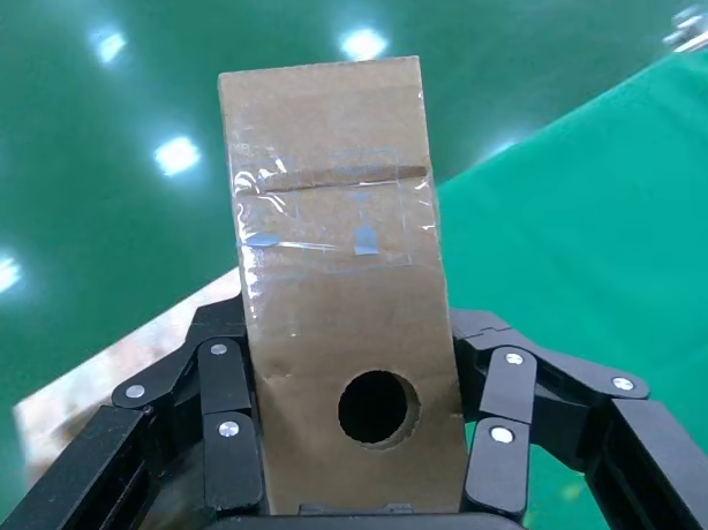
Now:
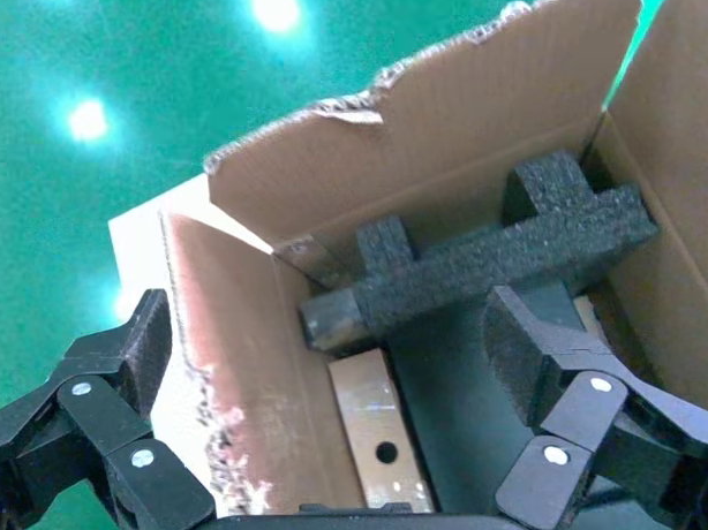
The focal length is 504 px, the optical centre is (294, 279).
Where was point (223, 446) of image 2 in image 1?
out of view
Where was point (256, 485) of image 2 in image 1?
out of view
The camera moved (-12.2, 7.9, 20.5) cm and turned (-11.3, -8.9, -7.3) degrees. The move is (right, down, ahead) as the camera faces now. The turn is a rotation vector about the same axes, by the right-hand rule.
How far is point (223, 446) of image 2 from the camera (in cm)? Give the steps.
Match in image 1: out of view, so can't triangulate
Depth ≈ 27.6 cm
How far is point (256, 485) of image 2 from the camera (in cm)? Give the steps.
Match in image 1: out of view, so can't triangulate
Depth ≈ 29.2 cm
